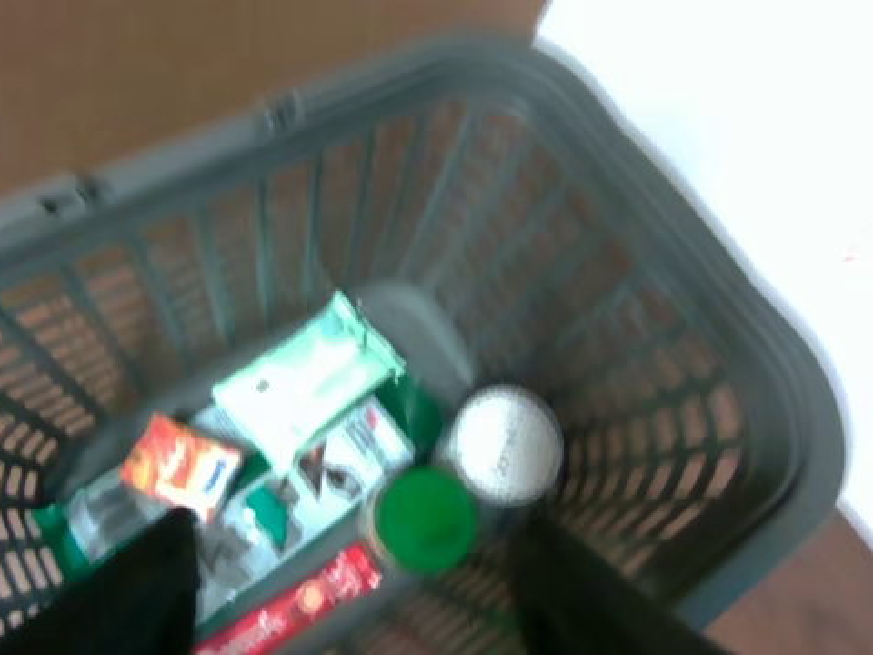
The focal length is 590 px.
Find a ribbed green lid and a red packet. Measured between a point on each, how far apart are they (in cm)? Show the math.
Ribbed green lid: pixel (426, 510), depth ≈ 39.2 cm
Red packet: pixel (179, 466), depth ≈ 42.3 cm
Gap in the image plane ≈ 17.5 cm
Depth gap = 42.3 − 39.2 = 3.1 cm
Total distance = √(gap in the image plane² + depth gap²) = √(17.5² + 3.1²) = 17.8 cm
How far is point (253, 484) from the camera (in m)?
0.452
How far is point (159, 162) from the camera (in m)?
0.273
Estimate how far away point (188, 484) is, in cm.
41.9
